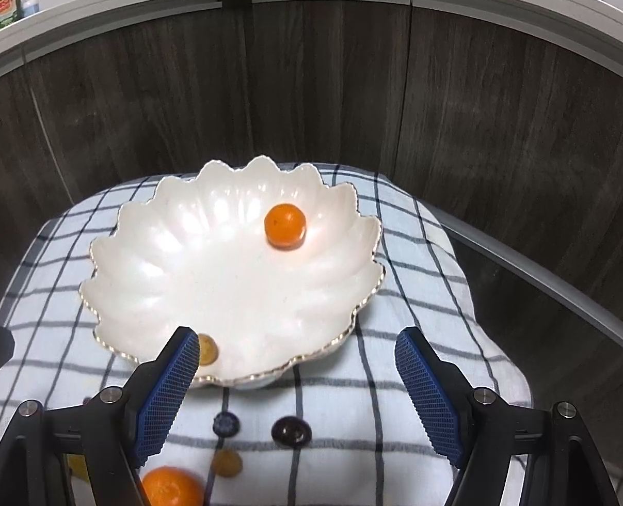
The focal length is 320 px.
Find the distance between the small yellow fruit at (207, 347) and the camera. Report lengths in millimetres. Roughly is fine. Leave out the unit.
Answer:
240
Work out how far the orange at (285, 225) is from the camera's viewpoint. Report lengths in millimetres. Roughly is fine. Leave out the unit.
Answer:
330
Find the distance between the point at (123, 221) and the camera. Report lengths in millimetres. Roughly is fine. Leave out the unit.
Answer:
307
The point at (151, 345): less than 150 mm from camera? Answer yes or no.
Answer:
no
Give me the range from the camera to the point at (273, 11). Report lengths in millimetres. Roughly is fine. Leave out the unit.
Answer:
470
